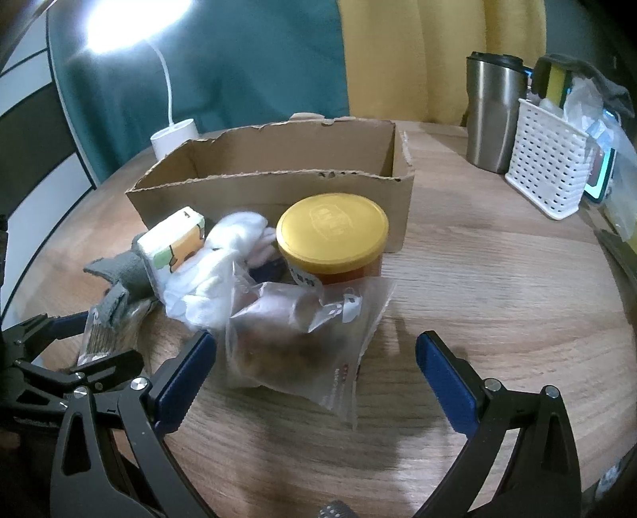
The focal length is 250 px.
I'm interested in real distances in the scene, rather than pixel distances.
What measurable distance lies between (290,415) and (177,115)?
664 mm

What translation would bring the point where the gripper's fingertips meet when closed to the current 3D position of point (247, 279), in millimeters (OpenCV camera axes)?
(-38, -27, 1)

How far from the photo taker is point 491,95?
0.183m

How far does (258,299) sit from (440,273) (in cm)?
12.6

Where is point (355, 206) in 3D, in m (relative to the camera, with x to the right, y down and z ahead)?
(0.021, -0.030, 0.129)

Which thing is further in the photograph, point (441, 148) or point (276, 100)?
point (276, 100)

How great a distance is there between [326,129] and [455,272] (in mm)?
179

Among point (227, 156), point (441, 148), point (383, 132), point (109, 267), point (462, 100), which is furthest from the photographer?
point (462, 100)

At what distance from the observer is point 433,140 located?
333 millimetres

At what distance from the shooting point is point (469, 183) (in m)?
0.237

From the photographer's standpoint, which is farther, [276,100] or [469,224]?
[276,100]

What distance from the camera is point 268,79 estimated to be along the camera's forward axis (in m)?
0.390

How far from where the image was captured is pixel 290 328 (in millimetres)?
104

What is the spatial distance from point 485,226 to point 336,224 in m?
0.161

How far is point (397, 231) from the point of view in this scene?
16.0 cm

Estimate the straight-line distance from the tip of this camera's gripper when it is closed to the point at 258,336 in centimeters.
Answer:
3.5

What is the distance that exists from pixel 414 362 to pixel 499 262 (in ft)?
0.372

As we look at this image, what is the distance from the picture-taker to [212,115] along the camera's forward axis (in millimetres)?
469

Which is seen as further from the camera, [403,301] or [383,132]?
[383,132]

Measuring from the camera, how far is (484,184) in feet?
0.768

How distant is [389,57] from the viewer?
31.0 cm

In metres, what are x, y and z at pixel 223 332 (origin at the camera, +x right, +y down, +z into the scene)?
(-0.048, 0.037, 0.117)

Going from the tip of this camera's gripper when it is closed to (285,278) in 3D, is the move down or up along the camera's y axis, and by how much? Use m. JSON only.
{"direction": "up", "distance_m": 0.025}

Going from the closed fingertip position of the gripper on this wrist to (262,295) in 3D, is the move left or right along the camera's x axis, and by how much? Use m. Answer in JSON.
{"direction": "left", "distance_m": 0.027}

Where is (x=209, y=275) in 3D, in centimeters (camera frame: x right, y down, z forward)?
(-6.1, 0.8, 13.1)

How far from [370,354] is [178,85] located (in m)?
0.643

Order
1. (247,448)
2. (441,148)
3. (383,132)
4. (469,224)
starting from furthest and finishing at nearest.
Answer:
(441,148) > (383,132) > (469,224) > (247,448)
